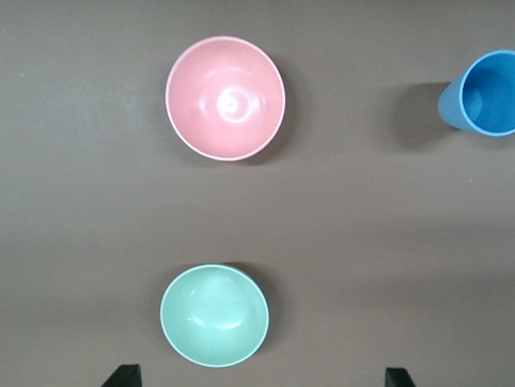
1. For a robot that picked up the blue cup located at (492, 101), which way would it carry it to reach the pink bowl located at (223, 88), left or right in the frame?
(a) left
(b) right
a
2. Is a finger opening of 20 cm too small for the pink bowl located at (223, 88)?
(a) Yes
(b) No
b
